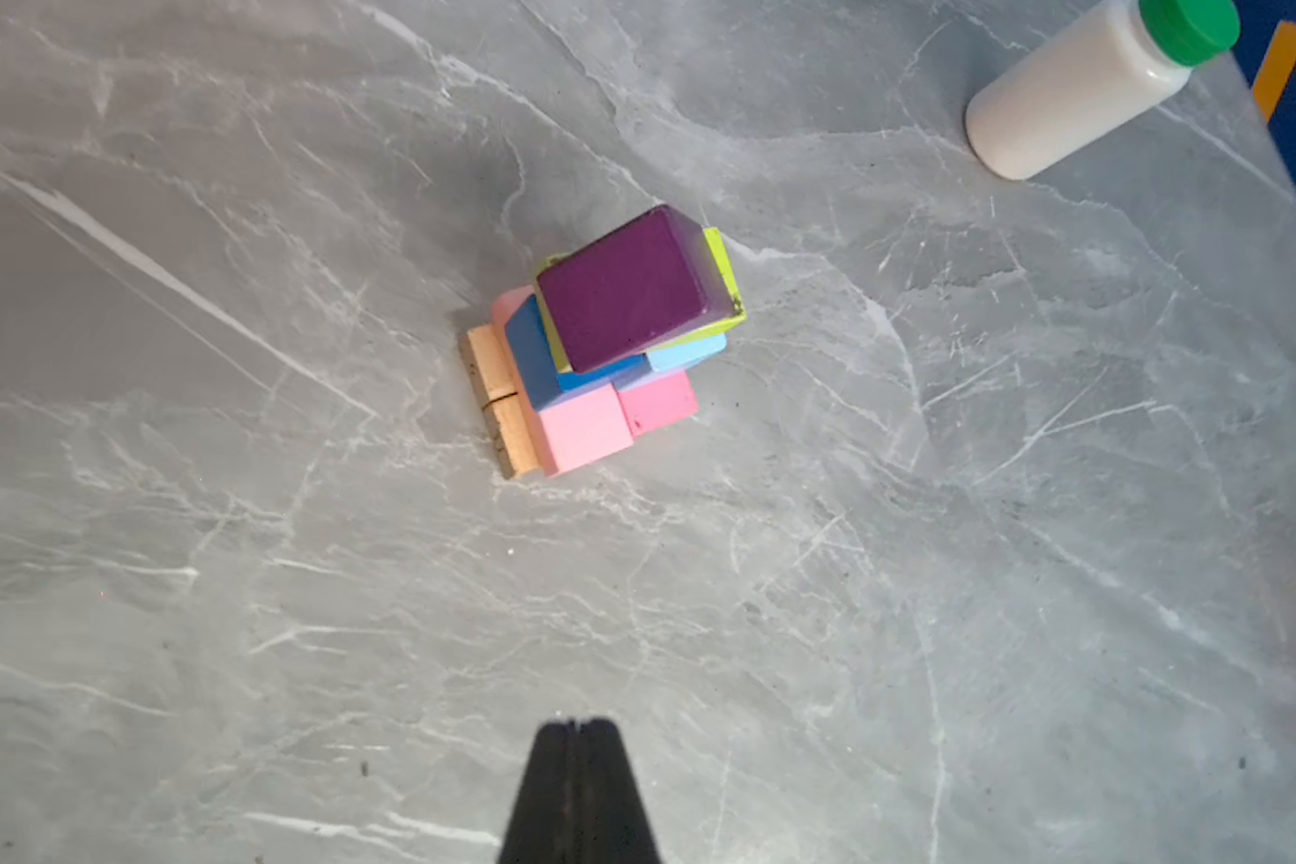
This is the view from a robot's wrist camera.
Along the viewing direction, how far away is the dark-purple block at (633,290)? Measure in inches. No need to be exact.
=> About 8 inches.
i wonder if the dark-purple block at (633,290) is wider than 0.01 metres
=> Yes.
